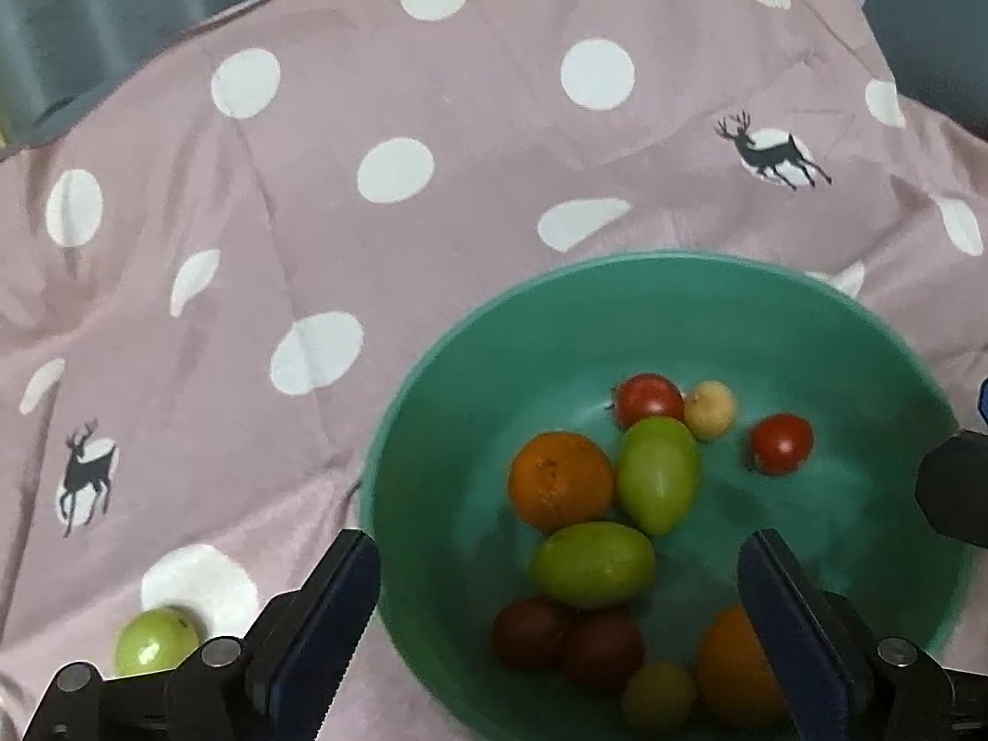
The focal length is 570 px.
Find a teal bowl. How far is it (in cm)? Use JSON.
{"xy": [538, 359], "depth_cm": 25.1}
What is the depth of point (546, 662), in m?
0.189
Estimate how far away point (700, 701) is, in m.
0.170
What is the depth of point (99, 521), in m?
0.262
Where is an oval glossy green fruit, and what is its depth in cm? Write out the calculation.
Location: (600, 563)
Opposite edges: (531, 576), (653, 554)
Size in the image = sqrt((653 - 531)^2 + (576 - 554)^2) = 124 px
True size ≈ 4.7 cm
Distance = focal length * true size / size in the image = 570 * 4.7 / 124 = 21.6 cm
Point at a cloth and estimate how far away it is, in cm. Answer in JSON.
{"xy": [210, 281], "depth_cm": 39.5}
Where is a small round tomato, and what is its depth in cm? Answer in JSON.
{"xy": [779, 443], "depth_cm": 23.5}
